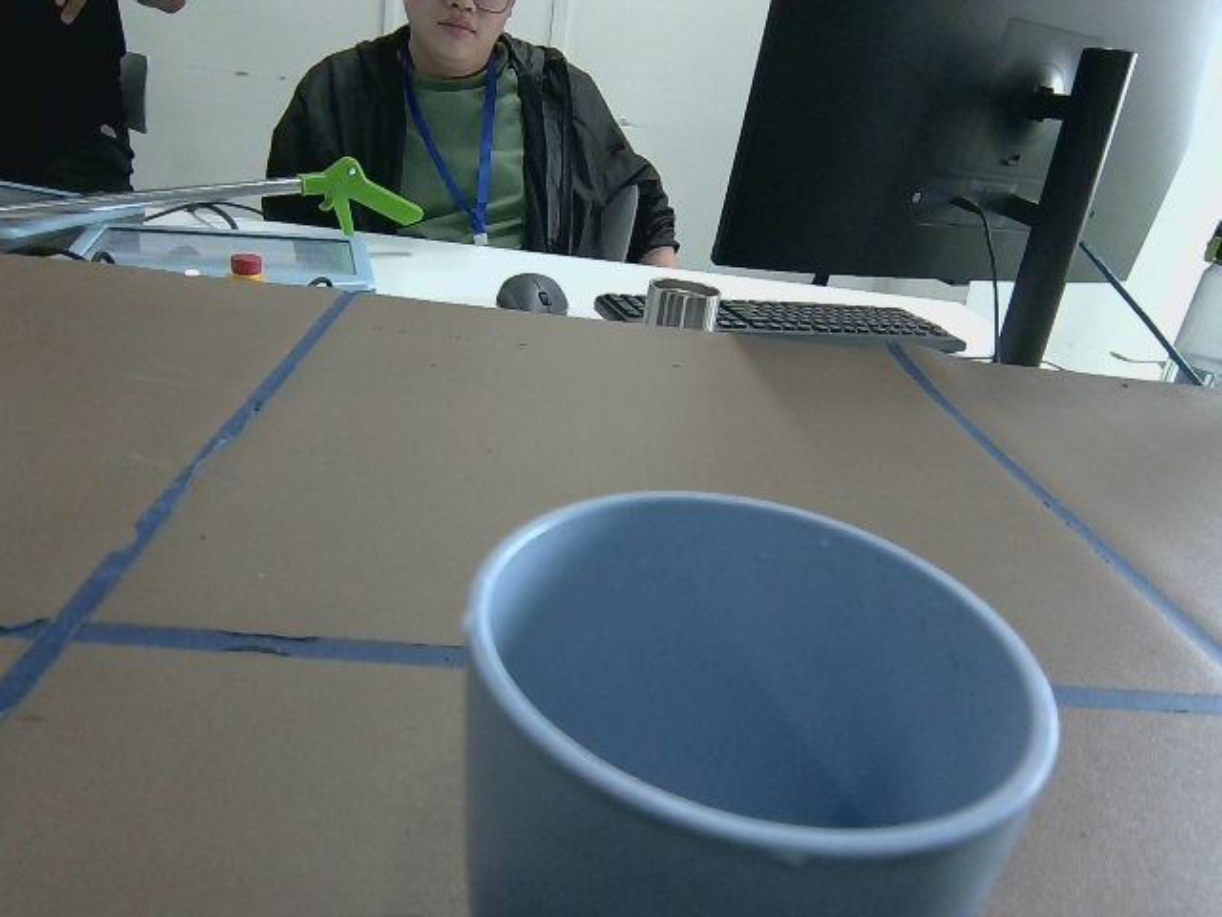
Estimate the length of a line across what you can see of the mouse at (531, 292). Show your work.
Physical size ≈ 7.4 cm
Opposite edges: (501, 289), (564, 296)
Size in pixels = √((564 − 501)² + (296 − 289)²) = 63 px
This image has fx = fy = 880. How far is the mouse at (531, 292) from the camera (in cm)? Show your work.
Distance = focal length × physical size / size in pixels = 880 × 7.4 / 63 = 103.4 cm
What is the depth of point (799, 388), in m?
0.56
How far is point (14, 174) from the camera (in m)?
1.43
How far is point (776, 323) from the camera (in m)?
1.04
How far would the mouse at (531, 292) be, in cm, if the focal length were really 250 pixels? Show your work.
Distance = focal length × physical size / size in pixels = 250 × 7.4 / 63 = 29.4 cm
